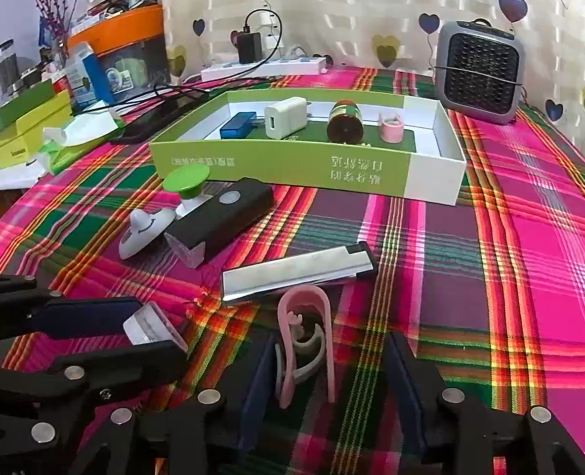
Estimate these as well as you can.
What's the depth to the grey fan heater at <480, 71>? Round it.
Around 28 centimeters.
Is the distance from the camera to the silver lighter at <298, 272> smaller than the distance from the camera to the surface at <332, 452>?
Nope.
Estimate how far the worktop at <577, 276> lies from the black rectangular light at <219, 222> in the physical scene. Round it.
Around 22 centimeters.
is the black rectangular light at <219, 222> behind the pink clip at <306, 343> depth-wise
Yep.
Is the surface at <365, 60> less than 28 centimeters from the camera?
Nope.
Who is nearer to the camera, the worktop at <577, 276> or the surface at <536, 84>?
The worktop at <577, 276>.
